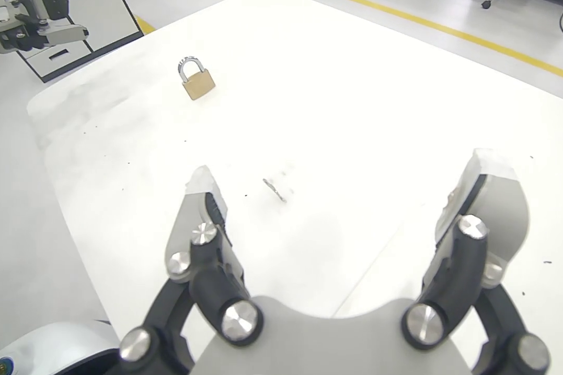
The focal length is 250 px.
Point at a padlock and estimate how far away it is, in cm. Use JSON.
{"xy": [201, 81], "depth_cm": 39.9}
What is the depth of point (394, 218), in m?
0.265
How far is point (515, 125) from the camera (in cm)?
33.4
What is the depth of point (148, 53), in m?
0.495
